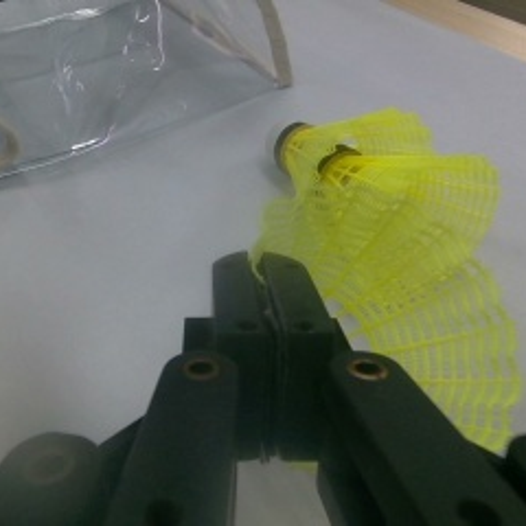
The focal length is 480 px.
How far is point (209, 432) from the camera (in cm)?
5.9
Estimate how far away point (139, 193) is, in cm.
24.7
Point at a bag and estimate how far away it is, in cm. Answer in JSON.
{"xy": [9, 84], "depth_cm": 32.8}
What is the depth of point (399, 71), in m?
0.318
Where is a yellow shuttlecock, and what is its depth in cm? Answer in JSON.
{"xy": [382, 224], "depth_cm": 17.7}
